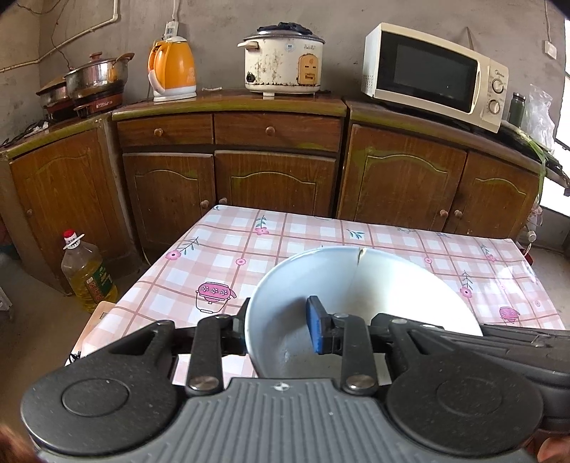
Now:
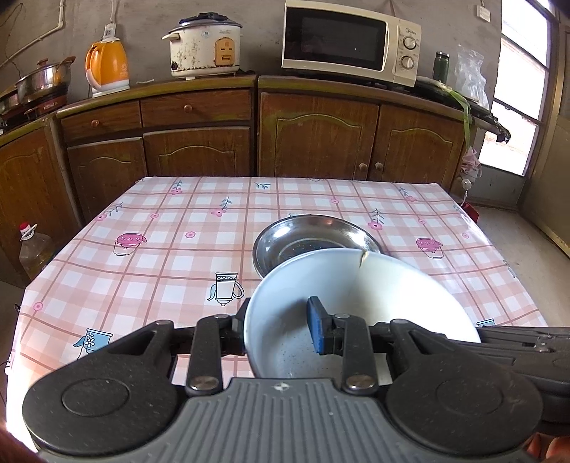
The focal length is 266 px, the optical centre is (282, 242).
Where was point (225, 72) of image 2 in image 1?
[307, 92]
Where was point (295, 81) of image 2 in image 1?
[390, 117]
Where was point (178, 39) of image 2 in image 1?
[257, 49]
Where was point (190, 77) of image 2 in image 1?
[268, 93]
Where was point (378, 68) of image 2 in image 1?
[467, 110]
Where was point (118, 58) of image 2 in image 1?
[184, 61]
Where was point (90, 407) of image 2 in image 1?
on the gripper
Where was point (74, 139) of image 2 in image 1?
[132, 145]
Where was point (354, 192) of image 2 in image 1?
[444, 249]
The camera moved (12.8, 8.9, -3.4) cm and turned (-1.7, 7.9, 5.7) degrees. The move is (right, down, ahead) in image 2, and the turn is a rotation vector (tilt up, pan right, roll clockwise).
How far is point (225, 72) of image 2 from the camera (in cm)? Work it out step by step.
In image 1: (307, 92)
Lens distortion: too large to triangulate
Depth by eye ≈ 78.2 cm
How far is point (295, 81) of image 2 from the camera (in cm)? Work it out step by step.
In image 1: (390, 117)
Lens distortion: too large to triangulate
Depth by eye ≈ 65.8 cm
